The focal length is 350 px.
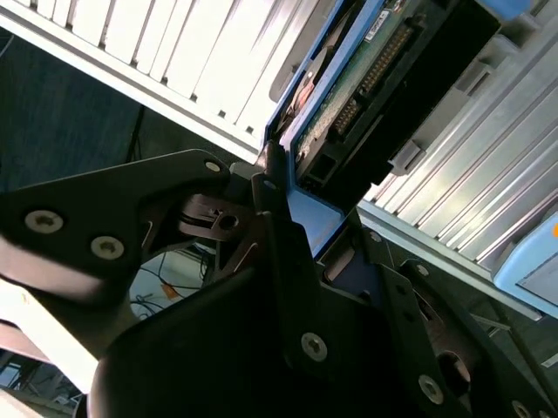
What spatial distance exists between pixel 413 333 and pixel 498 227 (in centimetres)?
49.7

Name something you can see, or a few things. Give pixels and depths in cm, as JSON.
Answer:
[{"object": "disk", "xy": [376, 78], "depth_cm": 11.6}]

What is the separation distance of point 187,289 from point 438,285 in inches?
59.09

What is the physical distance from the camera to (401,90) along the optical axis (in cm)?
11.5

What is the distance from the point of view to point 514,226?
19.47 inches

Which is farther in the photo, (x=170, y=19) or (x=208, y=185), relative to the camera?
(x=170, y=19)

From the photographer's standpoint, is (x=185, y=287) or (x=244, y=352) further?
(x=185, y=287)

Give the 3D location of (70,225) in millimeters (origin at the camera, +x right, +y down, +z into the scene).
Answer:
(-43, 4, 71)

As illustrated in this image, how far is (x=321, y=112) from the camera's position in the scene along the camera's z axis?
146 millimetres

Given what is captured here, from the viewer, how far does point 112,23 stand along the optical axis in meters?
0.391

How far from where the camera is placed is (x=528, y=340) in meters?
1.708

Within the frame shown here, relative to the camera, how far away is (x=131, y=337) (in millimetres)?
61

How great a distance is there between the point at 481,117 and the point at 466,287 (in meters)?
1.369

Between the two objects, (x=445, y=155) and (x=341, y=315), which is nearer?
(x=341, y=315)

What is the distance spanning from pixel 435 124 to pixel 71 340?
44.0 centimetres

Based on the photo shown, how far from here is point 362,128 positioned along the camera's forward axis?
12.3 centimetres

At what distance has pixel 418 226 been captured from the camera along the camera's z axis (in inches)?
19.82

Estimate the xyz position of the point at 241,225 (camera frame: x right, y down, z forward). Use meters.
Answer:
(-0.012, 0.006, 0.114)
